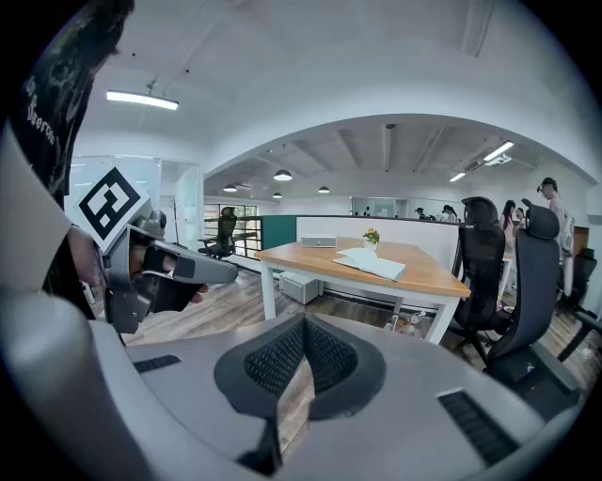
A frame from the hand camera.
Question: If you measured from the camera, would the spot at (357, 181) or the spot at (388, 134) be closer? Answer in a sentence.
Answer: Pretty sure it's the spot at (388, 134).

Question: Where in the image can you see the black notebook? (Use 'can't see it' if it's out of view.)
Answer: can't see it

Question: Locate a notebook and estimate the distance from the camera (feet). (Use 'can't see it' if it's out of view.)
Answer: (371, 264), 2 ft

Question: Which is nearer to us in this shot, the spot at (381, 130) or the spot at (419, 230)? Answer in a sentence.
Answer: That would be the spot at (419, 230).

